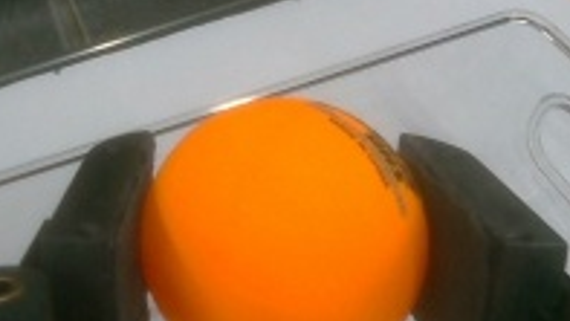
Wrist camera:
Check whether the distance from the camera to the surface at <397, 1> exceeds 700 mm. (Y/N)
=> N
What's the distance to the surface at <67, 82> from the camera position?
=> The z-distance from the camera to the surface at <67, 82> is 280 mm.
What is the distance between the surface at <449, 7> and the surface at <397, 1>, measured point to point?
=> The surface at <449, 7> and the surface at <397, 1> are 25 mm apart.
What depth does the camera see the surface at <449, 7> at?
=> Along the camera's viewing axis, the surface at <449, 7> is 321 mm out.
